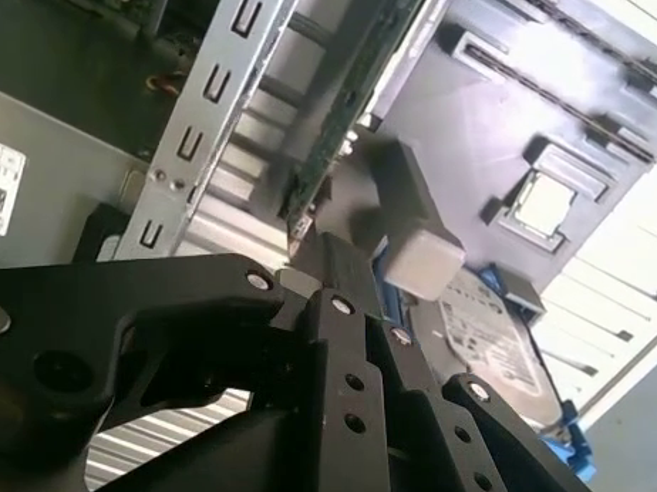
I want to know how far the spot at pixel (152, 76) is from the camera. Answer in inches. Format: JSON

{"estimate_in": 10.8}

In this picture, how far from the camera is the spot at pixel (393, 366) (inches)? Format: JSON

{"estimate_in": 4.4}

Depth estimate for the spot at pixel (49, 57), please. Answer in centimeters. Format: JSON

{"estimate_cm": 23.8}

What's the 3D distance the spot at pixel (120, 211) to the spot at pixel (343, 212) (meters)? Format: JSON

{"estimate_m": 0.186}

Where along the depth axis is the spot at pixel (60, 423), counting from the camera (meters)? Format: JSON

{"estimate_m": 0.063}

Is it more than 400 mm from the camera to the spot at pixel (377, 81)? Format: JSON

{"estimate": false}

